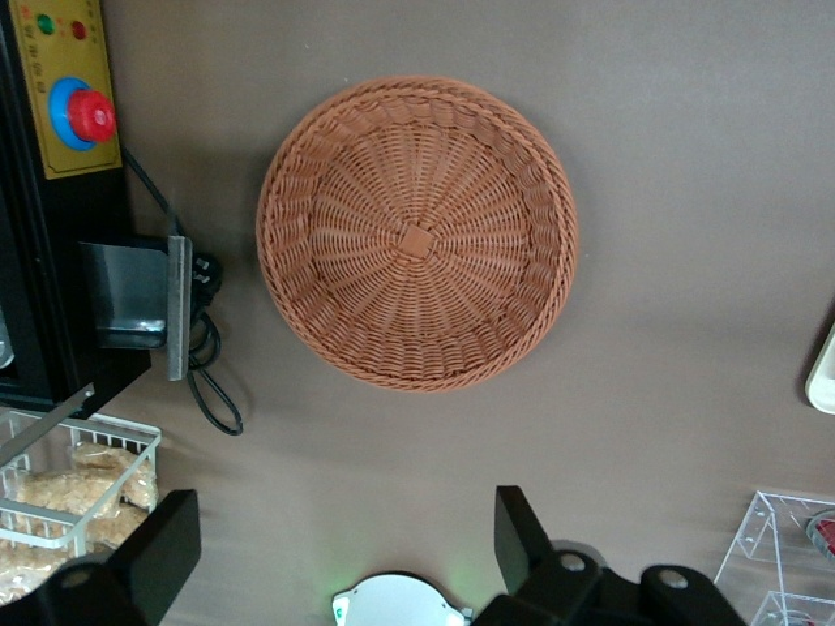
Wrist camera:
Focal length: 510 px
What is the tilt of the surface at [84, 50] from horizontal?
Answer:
89°.
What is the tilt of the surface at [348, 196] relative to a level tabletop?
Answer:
8°.
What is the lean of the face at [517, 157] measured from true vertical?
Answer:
26°.
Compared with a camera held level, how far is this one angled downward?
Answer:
67°.
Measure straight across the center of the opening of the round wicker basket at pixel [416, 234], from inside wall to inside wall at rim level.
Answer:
0.272 meters.
